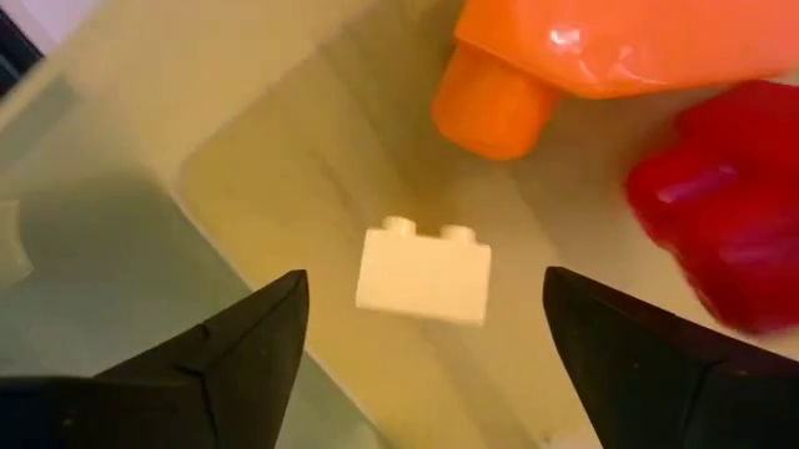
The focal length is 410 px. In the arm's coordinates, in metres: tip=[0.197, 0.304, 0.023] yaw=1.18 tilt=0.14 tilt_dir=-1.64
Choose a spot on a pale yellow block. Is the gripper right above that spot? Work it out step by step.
Pale yellow block: pixel (422, 270)
Going straight down, the gripper lands at: (437, 292)
Offset right in the picture ≈ -0.003 m
Offset up in the picture ≈ 0.011 m
Picture right, in the arm's axes = (cos(yaw), sin(yaw)) = (cos(1.18), sin(1.18)) = (0.381, 0.925)
Picture up, in the arm's axes = (-sin(yaw), cos(yaw)) = (-0.925, 0.381)
Move = offset right × picture right + offset up × picture up = -0.003 × (0.381, 0.925) + 0.011 × (-0.925, 0.381) = (-0.011, 0.001) m
Goal = tip + move = (0.197, 0.304) + (-0.011, 0.001) = (0.186, 0.305) m
Distance to move = √((-0.011)² + 0.001²) = 0.011 m
Lined up (within 0.02 m)? 0.011 < 0.02, so yes
